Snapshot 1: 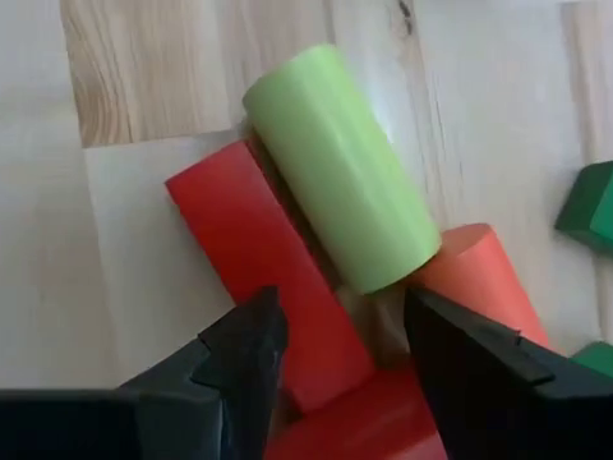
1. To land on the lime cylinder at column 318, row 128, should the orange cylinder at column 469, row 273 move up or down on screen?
up
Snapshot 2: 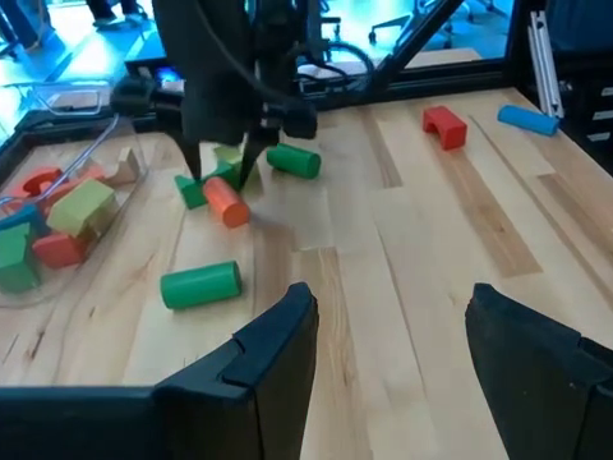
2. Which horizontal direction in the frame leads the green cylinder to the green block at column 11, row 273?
left
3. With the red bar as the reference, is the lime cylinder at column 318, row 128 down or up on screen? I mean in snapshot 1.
up
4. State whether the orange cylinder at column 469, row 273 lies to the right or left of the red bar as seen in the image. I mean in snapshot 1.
right
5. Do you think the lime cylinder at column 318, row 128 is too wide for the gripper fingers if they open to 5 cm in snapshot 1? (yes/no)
no
